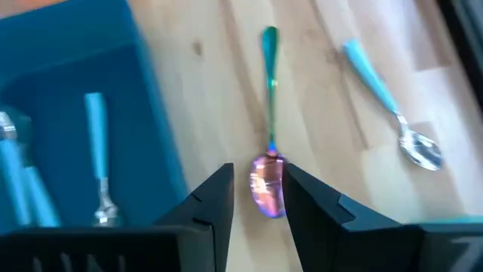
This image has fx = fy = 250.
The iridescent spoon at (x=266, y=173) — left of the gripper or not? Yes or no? No.
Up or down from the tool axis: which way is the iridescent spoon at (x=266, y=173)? In gripper coordinates, pointing straight at the iridescent spoon at (x=266, y=173) requires the gripper to move down.
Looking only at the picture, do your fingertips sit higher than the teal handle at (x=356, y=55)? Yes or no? No.
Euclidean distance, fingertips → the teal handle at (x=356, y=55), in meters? The gap is 0.221 m.
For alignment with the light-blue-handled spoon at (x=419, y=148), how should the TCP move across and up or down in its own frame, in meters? The gripper should go 0.175 m right and 0.045 m down.
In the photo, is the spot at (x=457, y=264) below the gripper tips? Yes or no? Yes.
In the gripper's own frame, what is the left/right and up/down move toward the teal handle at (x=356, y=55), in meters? Aligning the claw with the teal handle at (x=356, y=55) in the end effector's frame takes 0.115 m right and 0.045 m up.
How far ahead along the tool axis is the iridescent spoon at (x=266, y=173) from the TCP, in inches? Roughly 4.3 in ahead of the tips.
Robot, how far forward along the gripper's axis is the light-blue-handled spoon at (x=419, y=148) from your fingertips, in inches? Still 5.4 in.
